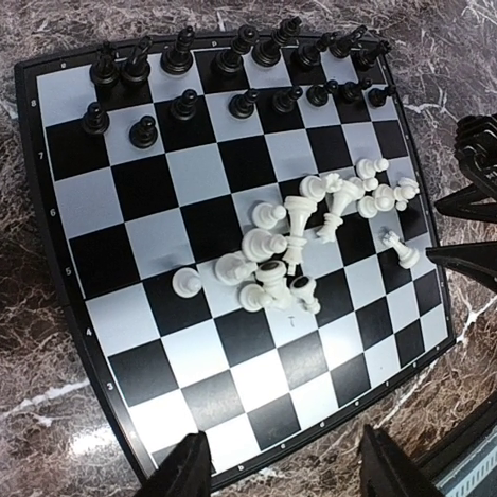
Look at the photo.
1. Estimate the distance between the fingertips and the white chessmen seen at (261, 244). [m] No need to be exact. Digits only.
0.12
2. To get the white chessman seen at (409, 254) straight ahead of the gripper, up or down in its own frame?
down
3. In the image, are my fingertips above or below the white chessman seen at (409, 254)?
below
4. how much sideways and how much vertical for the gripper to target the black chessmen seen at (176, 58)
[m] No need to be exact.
left by 0.06 / up by 0.12
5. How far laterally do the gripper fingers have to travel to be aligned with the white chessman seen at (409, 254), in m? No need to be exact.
right by 0.10
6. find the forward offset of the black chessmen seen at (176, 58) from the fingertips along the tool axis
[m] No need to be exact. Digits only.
0.15
